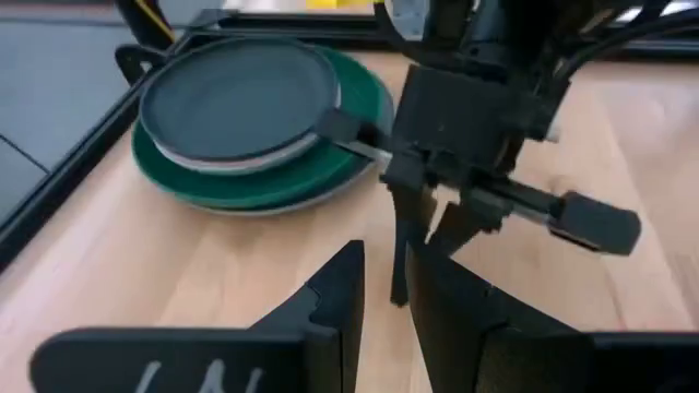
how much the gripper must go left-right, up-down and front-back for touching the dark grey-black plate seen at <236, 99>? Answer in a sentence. You'd move 0.13 m left, 0.03 m up and 0.29 m forward.
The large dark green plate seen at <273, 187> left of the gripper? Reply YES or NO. YES
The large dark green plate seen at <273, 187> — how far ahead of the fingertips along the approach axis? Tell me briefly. The large dark green plate seen at <273, 187>: 0.20 m.
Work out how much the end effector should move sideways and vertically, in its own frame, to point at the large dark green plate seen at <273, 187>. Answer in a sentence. The alignment correction needed for the large dark green plate seen at <273, 187> in gripper coordinates is 0.08 m left and 0.04 m down.
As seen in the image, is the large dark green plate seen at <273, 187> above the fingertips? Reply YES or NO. YES.
